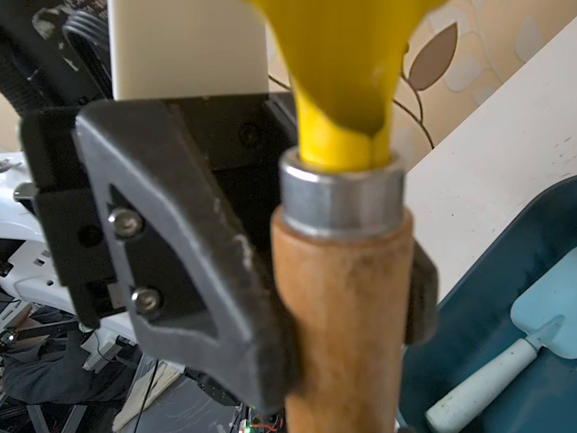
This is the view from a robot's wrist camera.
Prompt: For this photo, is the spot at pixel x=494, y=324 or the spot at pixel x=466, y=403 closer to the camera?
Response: The spot at pixel x=466, y=403

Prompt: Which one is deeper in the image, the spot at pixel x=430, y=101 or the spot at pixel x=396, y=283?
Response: The spot at pixel x=430, y=101

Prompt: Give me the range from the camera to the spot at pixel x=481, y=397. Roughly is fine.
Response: 263 mm

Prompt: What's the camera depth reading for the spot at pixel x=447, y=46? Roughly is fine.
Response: 604 mm

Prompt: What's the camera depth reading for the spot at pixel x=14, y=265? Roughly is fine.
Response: 382 mm

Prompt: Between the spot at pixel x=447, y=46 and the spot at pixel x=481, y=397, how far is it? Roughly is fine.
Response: 530 mm

